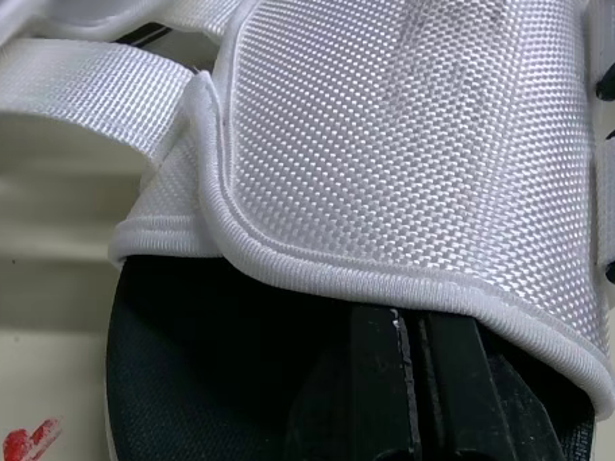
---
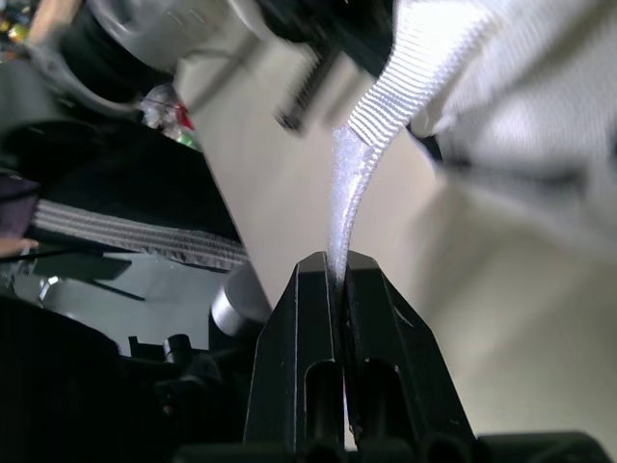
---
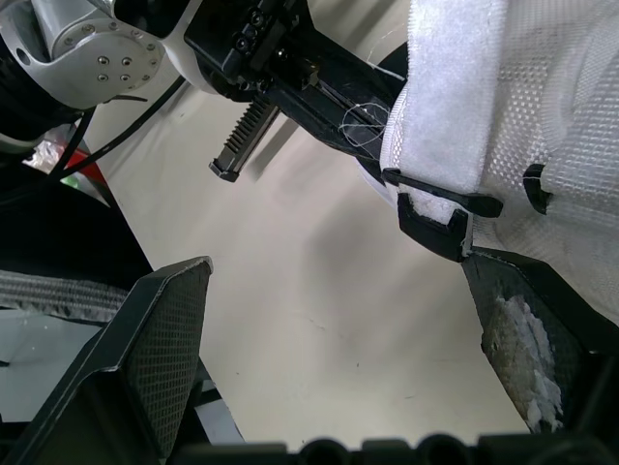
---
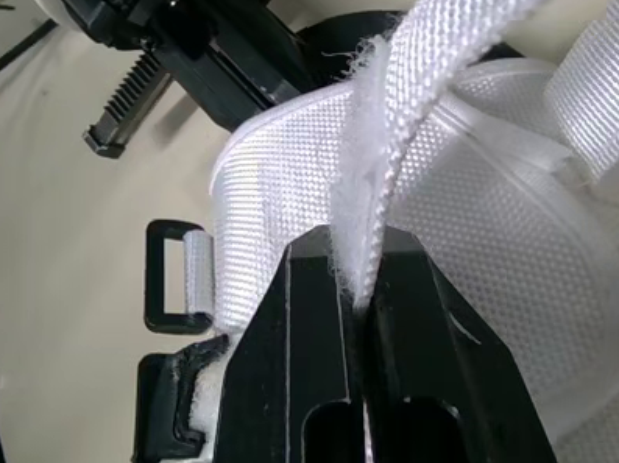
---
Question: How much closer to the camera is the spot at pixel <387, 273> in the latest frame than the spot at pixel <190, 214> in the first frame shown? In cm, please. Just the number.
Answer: 3.0

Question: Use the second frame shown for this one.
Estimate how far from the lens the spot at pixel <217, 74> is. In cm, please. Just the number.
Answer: 29.9

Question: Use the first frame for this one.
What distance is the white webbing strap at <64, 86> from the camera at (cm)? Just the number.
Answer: 12.7

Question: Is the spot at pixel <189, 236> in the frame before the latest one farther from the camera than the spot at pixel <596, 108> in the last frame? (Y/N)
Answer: Y

